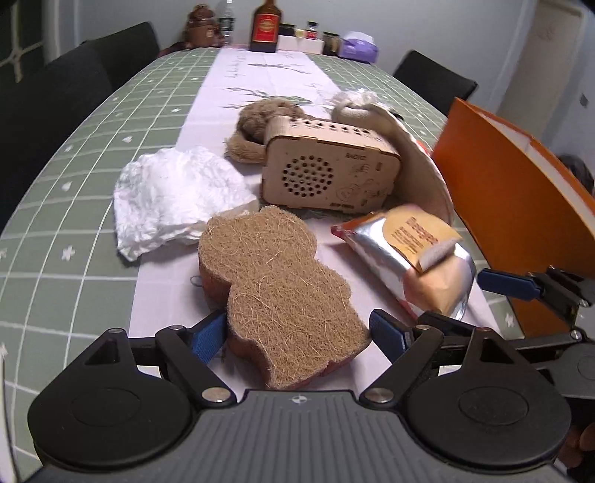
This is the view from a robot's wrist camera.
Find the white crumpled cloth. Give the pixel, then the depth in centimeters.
(x=175, y=197), 20.2 centimeters
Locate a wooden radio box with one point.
(x=327, y=167)
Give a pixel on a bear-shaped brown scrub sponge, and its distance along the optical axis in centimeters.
(x=275, y=290), 14.2 centimeters
